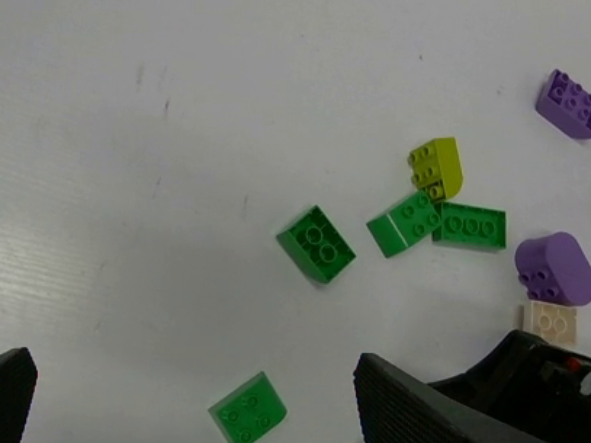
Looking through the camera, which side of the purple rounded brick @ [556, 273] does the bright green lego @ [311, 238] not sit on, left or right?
Right.
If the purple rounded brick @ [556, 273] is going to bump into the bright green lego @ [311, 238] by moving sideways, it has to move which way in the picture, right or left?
Left.
